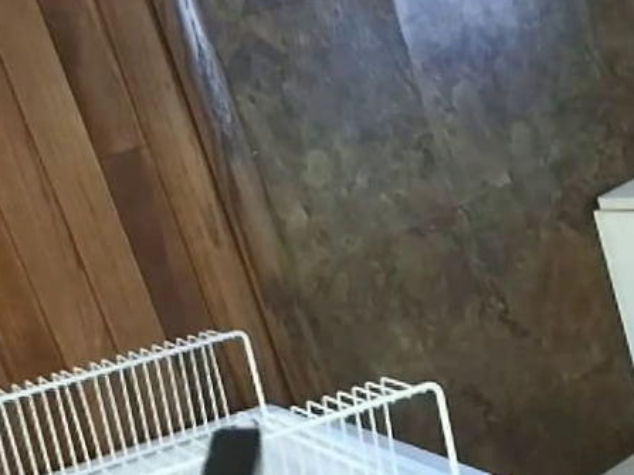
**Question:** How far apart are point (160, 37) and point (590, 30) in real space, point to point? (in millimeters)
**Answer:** Around 548 millimeters.

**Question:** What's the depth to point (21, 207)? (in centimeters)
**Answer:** Around 107.7 centimeters.

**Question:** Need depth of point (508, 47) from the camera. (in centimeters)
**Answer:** Around 127.6 centimeters.

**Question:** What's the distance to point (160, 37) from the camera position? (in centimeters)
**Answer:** Around 112.6 centimeters.

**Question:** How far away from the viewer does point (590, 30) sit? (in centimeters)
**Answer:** Around 132.8 centimeters.

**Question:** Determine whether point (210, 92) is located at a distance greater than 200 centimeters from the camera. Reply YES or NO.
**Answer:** NO.

